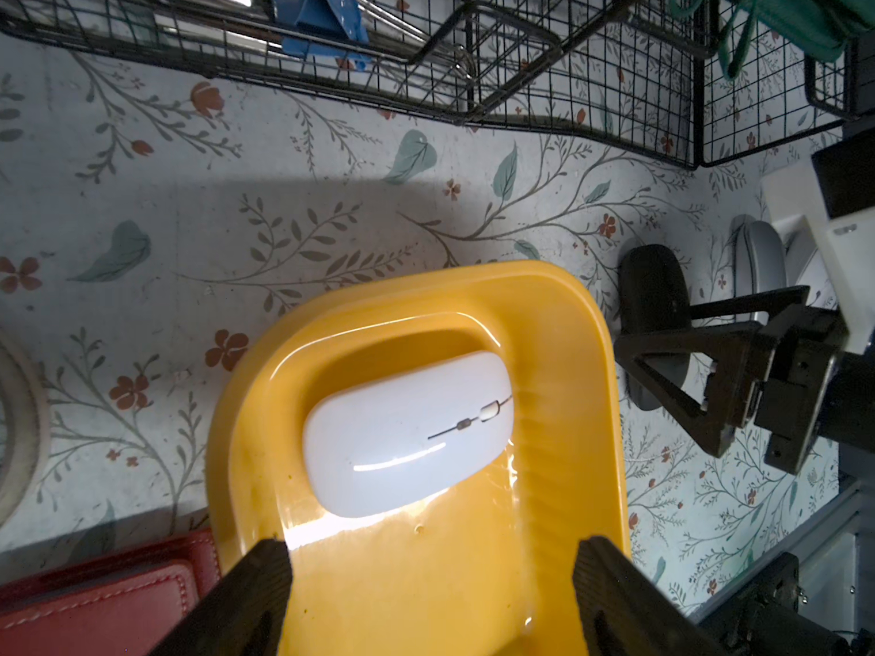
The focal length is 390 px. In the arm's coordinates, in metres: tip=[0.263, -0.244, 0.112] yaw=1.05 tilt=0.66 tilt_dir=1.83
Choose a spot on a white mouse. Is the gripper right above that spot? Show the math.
White mouse: pixel (402, 435)
Spot straight below the gripper: (339, 464)
Error right in the picture ≈ 0.027 m
Error up in the picture ≈ 0.010 m
Picture right, in the arm's axes = (cos(yaw), sin(yaw)) = (cos(1.05), sin(1.05)) = (0.498, 0.867)
Picture up, in the arm's axes = (-sin(yaw), cos(yaw)) = (-0.867, 0.498)
Move = error right × picture right + error up × picture up = 0.027 × (0.498, 0.867) + 0.010 × (-0.867, 0.498) = (0.005, 0.028) m
Target = tip + move = (0.263, -0.244) + (0.005, 0.028) = (0.268, -0.216) m
Length of the move = √(0.005² + 0.028²) = 0.028 m
Lined up (within 0.02 m)? 0.028 ≥ 0.02, so no
